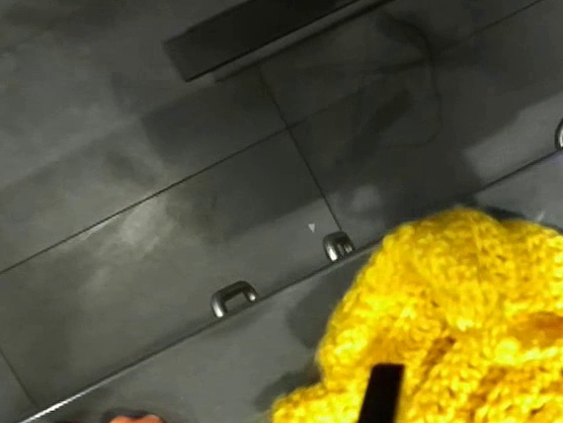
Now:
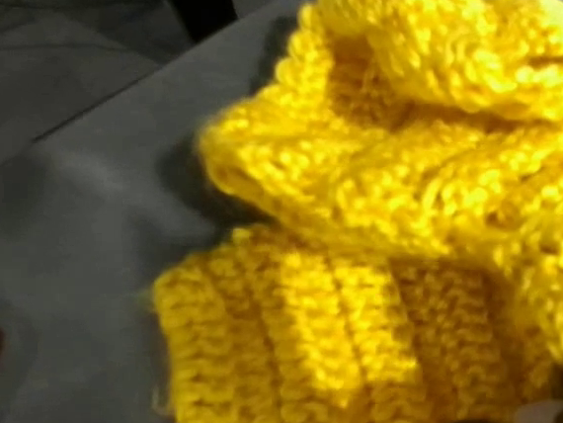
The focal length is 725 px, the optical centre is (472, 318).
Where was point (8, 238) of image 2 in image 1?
[201, 382]
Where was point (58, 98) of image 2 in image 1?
[189, 2]
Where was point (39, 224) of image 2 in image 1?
[221, 375]
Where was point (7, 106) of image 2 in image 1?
[143, 4]
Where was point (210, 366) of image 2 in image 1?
out of view
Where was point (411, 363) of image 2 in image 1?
out of view
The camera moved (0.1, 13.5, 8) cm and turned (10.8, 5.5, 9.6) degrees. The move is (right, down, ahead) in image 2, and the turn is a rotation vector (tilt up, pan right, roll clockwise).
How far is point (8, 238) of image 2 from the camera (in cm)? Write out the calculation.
Match in image 1: (201, 382)
Lens distortion: small
With the camera's turn undone = (201, 382) rotated by (-10.8, -5.5, -9.6) degrees = (133, 584)
Shift in y = 584 - 238 = 346 px
Pixels from centre = 584 - 318 = 266 px
Depth = (focal length × move down - pixels from centre × move ahead) / shift = (725 × 13.5 - 266 × 8) / 346 = (9787.5 - 2128) / 346 = 7659.5 / 346 = 22.1 cm
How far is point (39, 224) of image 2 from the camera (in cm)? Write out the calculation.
Match in image 1: (221, 375)
Lens distortion: small
With the camera's turn undone = (221, 375) rotated by (-10.8, -5.5, -9.6) degrees = (155, 572)
Shift in y = 572 - 224 = 348 px
Pixels from centre = 572 - 318 = 254 px
Depth = (focal length × move down - pixels from centre × move ahead) / shift = (725 × 13.5 - 254 × 8) / 348 = (9787.5 - 2032) / 348 = 7755.5 / 348 = 22.3 cm
